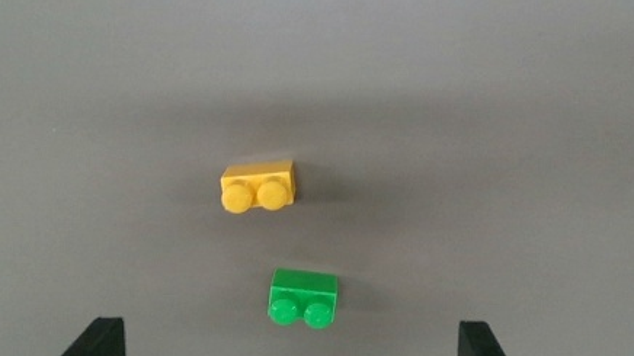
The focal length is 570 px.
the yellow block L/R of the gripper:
left
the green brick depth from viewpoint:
52.4 centimetres
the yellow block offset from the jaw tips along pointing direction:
32.8 centimetres
